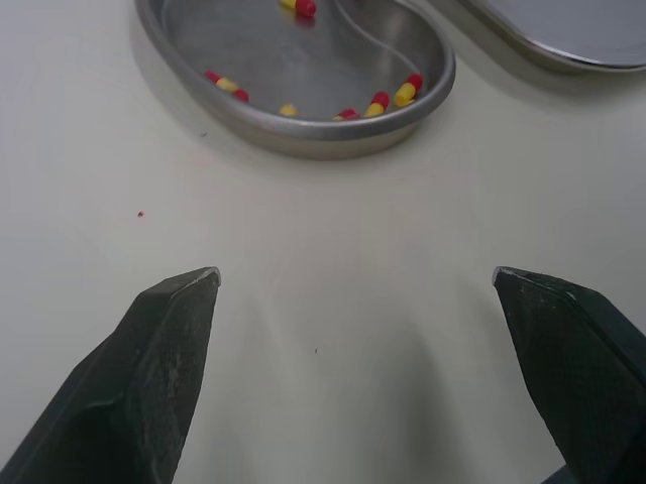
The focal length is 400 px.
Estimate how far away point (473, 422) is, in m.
0.120
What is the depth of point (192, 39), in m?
0.189
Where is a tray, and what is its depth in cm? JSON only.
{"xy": [324, 65], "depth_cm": 18.9}
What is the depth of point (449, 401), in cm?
12.2
